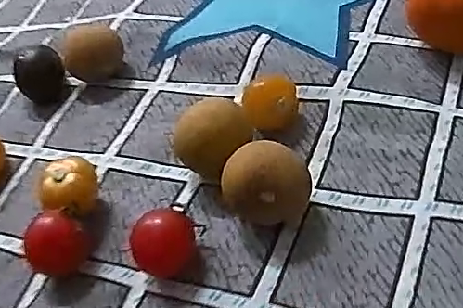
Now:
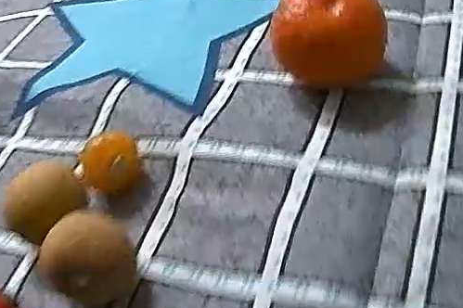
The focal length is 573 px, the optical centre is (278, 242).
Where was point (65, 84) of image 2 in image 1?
[204, 36]
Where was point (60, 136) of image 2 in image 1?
[206, 82]
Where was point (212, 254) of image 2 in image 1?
[372, 182]
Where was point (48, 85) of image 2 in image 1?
[187, 36]
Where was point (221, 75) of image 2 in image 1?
[354, 36]
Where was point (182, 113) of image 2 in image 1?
[328, 65]
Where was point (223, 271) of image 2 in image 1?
[383, 195]
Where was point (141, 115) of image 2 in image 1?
[289, 65]
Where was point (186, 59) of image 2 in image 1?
[319, 21]
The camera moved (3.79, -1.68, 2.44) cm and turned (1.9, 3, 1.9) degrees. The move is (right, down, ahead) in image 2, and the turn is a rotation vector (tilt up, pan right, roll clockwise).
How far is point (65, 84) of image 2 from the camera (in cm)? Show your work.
Match in image 1: (204, 36)
Lens distortion: too large to triangulate
Estimated depth ≈ 21.6 cm
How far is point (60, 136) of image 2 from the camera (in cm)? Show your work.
Match in image 1: (206, 82)
Lens distortion: too large to triangulate
Estimated depth ≈ 19.8 cm
